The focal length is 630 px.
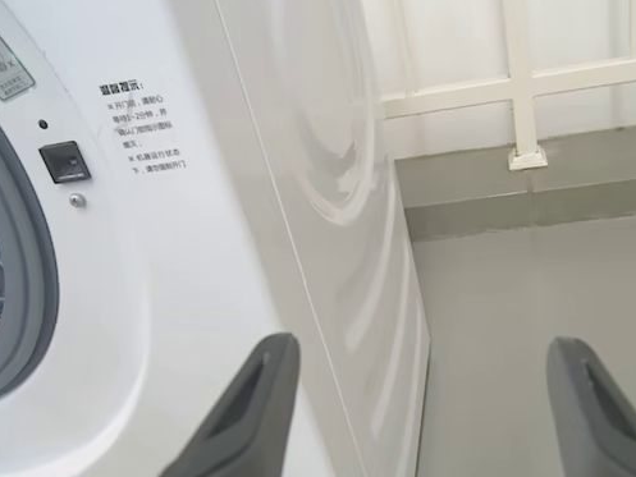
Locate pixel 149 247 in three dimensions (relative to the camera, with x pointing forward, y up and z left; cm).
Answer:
(34.4, -0.5, 8.7)

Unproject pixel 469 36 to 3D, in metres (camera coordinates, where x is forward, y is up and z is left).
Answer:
(1.024, 0.337, -0.252)

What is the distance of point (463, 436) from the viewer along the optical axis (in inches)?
27.01

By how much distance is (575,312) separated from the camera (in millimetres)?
831

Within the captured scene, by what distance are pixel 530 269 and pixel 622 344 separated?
0.784 feet

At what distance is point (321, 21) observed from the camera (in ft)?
1.61

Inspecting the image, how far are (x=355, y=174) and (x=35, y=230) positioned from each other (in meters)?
0.26

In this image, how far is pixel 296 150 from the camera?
1.336 feet

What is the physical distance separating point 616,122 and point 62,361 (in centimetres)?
103.9

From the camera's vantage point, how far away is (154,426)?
41.3cm

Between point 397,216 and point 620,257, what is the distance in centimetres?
44.3

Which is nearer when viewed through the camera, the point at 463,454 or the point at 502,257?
the point at 463,454

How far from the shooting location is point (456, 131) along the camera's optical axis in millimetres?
1116

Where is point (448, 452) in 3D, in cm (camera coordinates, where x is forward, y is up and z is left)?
(67.2, -23.5, -14.3)

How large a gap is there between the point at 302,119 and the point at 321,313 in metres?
0.13

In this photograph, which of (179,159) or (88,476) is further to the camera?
(88,476)

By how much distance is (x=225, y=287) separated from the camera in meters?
0.35

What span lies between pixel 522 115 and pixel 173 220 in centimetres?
82.3

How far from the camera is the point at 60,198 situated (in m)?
0.36

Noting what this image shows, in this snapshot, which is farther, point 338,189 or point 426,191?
point 426,191

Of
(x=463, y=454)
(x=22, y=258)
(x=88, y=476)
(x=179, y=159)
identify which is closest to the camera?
(x=179, y=159)

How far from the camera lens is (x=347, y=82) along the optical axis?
1.806ft

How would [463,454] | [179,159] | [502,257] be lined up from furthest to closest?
[502,257], [463,454], [179,159]
